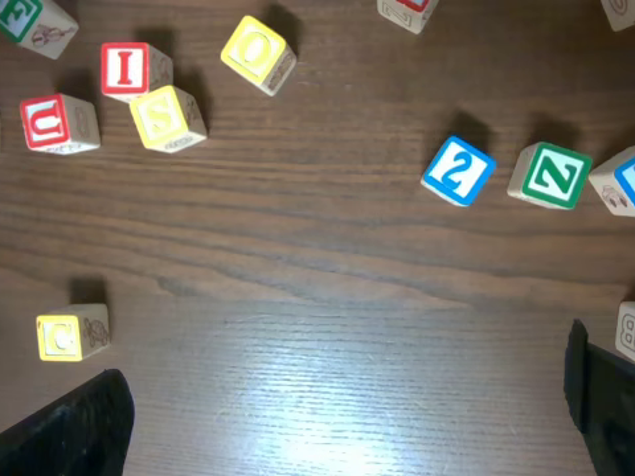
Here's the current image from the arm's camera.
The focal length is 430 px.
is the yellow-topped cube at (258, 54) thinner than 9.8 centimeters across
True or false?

True

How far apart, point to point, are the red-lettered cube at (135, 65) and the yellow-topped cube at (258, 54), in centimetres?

Roughly 7.5 centimeters

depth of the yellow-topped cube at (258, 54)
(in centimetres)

Roughly 24.4 centimeters

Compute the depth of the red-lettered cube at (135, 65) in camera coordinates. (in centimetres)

Roughly 25.3 centimeters

